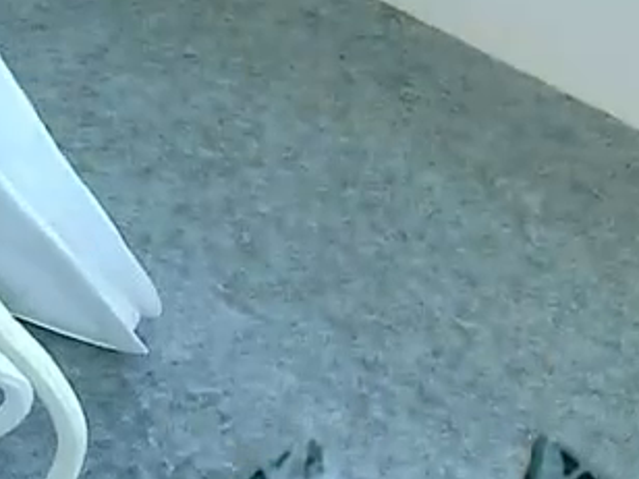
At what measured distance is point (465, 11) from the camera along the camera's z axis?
1.705ft

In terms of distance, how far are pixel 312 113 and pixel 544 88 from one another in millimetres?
135

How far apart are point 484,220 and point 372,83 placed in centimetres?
10.2

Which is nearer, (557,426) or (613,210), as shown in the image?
(557,426)

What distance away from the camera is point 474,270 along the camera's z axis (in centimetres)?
37.9

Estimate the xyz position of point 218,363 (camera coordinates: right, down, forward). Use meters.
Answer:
(-0.035, 0.043, 0.327)

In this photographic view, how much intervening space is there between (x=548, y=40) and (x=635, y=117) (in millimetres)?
62

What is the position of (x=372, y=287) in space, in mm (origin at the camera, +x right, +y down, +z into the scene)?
(21, 19, 363)

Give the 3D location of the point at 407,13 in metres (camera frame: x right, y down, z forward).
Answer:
(0.049, -0.124, 0.519)

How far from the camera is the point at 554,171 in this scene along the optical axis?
0.437 m

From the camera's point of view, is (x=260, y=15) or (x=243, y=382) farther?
(x=260, y=15)

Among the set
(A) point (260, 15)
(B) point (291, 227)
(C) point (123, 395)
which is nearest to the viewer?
(C) point (123, 395)

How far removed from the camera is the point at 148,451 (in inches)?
11.79

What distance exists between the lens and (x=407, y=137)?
436 mm

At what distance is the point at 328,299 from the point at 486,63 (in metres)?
0.202

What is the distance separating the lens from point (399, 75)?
1.549 feet

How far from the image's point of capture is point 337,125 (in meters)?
0.433

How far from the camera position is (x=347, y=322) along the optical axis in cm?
34.9

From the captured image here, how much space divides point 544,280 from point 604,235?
4.8 centimetres

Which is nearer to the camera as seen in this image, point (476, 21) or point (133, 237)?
point (133, 237)

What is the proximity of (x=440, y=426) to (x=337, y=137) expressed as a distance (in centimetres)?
15.6

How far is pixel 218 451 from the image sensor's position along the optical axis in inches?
11.93

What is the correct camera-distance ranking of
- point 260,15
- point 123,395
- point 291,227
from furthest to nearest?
point 260,15 → point 291,227 → point 123,395
